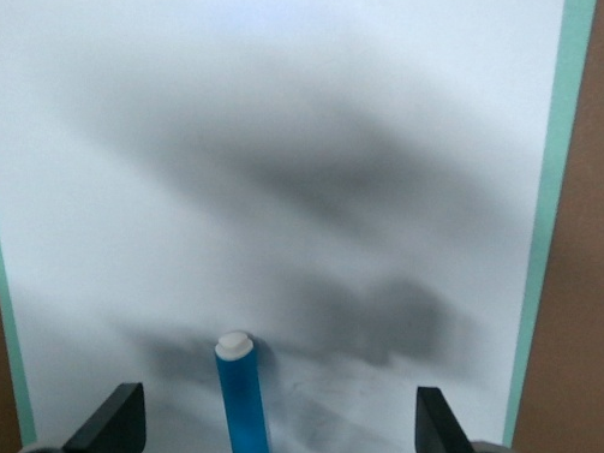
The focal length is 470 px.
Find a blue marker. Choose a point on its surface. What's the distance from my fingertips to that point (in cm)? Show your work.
Where the fingertips would meet: pixel (284, 398), depth: about 16.4 cm
Blue marker: pixel (244, 419), depth: about 18.7 cm
Ahead = object depth - fingertip depth = 18.7 - 16.4 = 2.3 cm
Right of the fingertips: about -1.8 cm
Down from the fingertips: about 1.7 cm
Total distance = sqrt(ahead^2 + right^2 + down^2) = sqrt(2.3^2 + (-1.8)^2 + 1.7^2) = 3.4 cm
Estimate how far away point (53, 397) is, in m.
0.21
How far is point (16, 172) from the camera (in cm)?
18.0
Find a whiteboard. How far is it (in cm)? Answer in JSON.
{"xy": [288, 179], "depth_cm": 17.5}
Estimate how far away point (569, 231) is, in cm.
17.6
